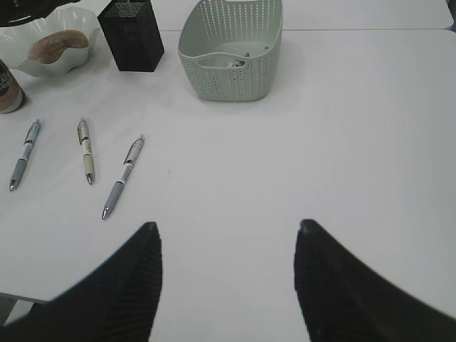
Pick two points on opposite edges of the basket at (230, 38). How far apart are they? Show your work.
Actual span ≈ 15.4 cm
Opposite edges: (179, 50), (278, 50)
Span in pixels = 278 - 179 = 99 px
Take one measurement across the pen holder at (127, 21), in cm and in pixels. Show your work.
Actual span ≈ 9.5 cm
Opposite edges: (108, 43), (158, 28)
Span in pixels = sqrt((158 - 108)^2 + (43 - 28)^2) = 52 px
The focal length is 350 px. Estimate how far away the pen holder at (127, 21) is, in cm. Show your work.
Depth = focal length * actual span / span in pixels = 350 * 9.5 / 52 = 63.9 cm
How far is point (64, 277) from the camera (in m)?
0.408
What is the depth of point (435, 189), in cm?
42.4
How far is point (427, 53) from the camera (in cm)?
59.8
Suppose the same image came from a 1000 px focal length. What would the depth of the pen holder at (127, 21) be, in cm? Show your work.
Depth = focal length * actual span / span in pixels = 1000 * 9.5 / 52 = 182.7 cm
